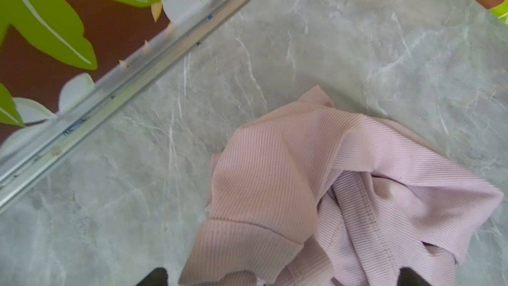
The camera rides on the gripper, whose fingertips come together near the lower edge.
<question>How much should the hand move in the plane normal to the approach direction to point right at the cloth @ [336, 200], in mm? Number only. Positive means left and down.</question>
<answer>[-49, 36]</answer>
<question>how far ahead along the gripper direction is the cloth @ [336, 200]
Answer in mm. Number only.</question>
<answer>98</answer>
